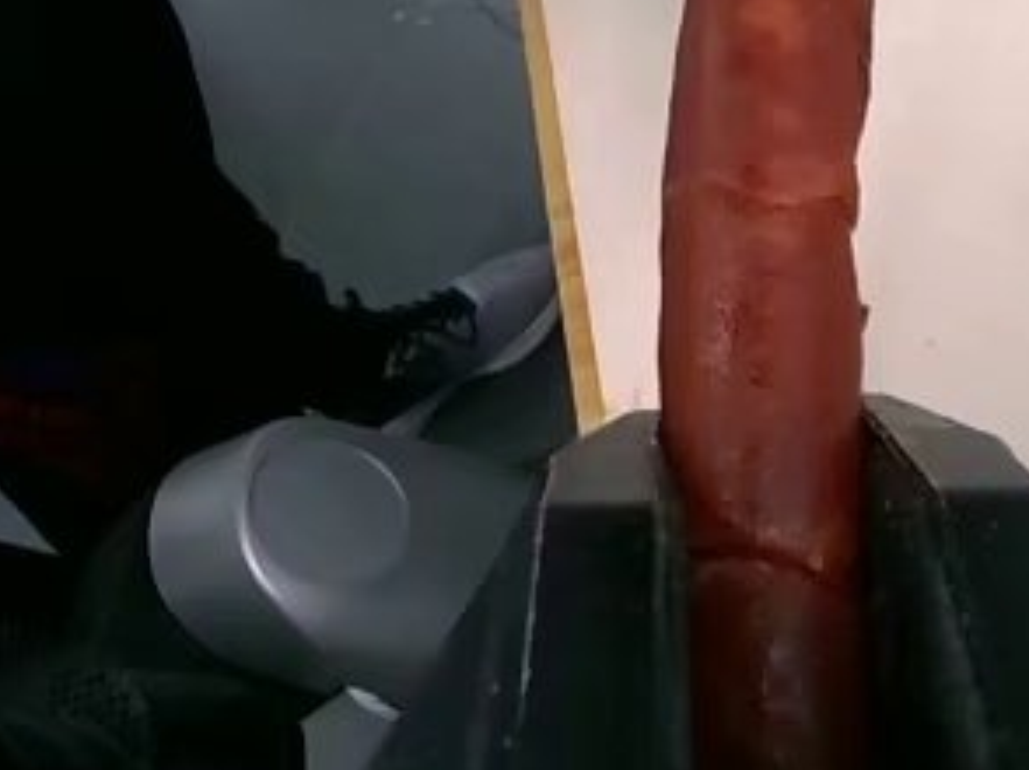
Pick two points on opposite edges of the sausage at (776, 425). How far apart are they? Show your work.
Actual size ≈ 1.2 cm
Edge pixels: (664, 428), (860, 423)
Size in pixels = √((860 − 664)² + (428 − 423)²) = 196 px
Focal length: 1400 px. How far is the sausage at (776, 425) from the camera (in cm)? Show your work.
Depth = focal length × actual size ÷ size in pixels = 1400 × 1.2 ÷ 196 = 8.6 cm
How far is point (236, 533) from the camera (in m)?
0.419
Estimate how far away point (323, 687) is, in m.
0.431
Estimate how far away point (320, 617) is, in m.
0.423
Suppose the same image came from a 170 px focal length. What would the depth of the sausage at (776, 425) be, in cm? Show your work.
Depth = focal length × actual size ÷ size in pixels = 170 × 1.2 ÷ 196 = 1.0 cm
